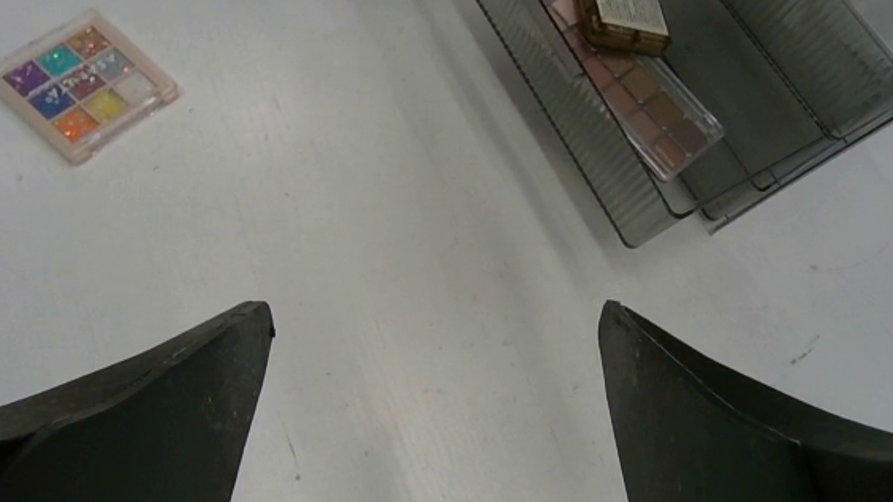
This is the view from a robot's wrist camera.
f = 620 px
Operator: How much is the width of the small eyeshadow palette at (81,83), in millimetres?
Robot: 73 millimetres or so.
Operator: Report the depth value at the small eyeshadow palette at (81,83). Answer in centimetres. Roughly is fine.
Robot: The small eyeshadow palette at (81,83) sits about 34 centimetres away.
